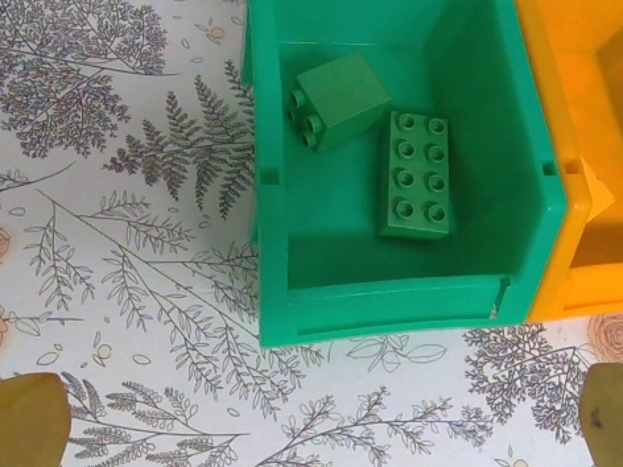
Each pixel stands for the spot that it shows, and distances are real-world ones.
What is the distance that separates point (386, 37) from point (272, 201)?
154mm

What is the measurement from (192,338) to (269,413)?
0.049 metres

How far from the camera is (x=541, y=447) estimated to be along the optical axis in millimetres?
252

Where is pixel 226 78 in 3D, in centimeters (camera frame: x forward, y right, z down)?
(28.1, -4.7, -8.6)

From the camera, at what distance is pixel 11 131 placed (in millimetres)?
253

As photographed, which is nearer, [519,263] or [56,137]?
[519,263]

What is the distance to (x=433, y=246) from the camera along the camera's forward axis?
0.882 feet

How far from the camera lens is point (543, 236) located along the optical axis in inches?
8.18

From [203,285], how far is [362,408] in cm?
9.4

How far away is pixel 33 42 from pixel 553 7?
284 mm

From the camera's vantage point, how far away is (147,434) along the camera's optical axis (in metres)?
0.226

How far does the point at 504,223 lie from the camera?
9.13 inches

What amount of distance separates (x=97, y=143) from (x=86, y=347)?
0.101m

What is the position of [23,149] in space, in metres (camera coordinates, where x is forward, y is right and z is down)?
(0.251, -0.143, -0.042)

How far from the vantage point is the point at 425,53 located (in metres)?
0.293

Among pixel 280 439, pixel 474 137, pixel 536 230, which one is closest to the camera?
pixel 536 230

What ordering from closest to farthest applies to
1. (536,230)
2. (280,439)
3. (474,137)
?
1. (536,230)
2. (280,439)
3. (474,137)

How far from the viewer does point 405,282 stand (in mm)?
217

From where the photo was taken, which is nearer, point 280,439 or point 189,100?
point 280,439

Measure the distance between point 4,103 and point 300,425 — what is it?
0.707ft

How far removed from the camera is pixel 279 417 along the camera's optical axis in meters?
0.237

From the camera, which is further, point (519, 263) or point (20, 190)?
point (20, 190)

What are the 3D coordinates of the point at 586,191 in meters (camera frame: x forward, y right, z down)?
(0.202, 0.109, -0.017)
